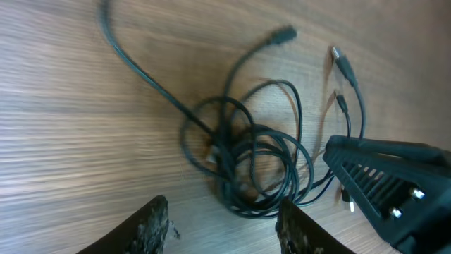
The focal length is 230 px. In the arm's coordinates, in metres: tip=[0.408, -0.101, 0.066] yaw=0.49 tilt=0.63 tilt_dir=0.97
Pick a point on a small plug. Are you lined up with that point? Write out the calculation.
Small plug: at (284, 34)
Where the gripper would land if lowered vertically: (161, 157)
Error right in the picture ~ 0.115 m
Error up in the picture ~ 0.096 m
Picture right, in the arm's axes = (cos(yaw), sin(yaw)) = (cos(0.49), sin(0.49)) = (0.882, 0.471)
Picture up, in the arm's axes = (-sin(yaw), cos(yaw)) = (-0.471, 0.882)
Move = error right * picture right + error up * picture up = 0.115 * (0.882, 0.471) + 0.096 * (-0.471, 0.882) = (0.056, 0.139) m
Goal = tip + move = (0.408, -0.101) + (0.056, 0.139) = (0.464, 0.038) m
Distance to move = sqrt(0.056**2 + 0.139**2) = 0.150 m
Lined up (within 0.02 m)? 0.150 >= 0.02, so no
